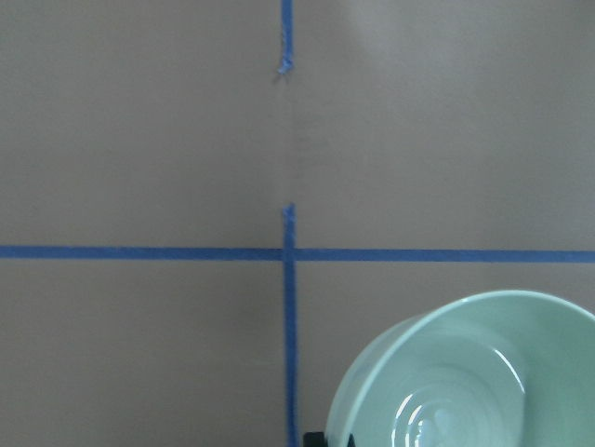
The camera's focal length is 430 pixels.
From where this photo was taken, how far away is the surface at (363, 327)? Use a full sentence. The camera sees the surface at (363, 327) at a depth of 13.2 inches.
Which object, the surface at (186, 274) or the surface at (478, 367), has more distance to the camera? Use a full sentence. Checking the surface at (186, 274) against the surface at (478, 367), the farther from the camera turns out to be the surface at (186, 274).
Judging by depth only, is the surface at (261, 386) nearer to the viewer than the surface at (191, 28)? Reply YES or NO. YES
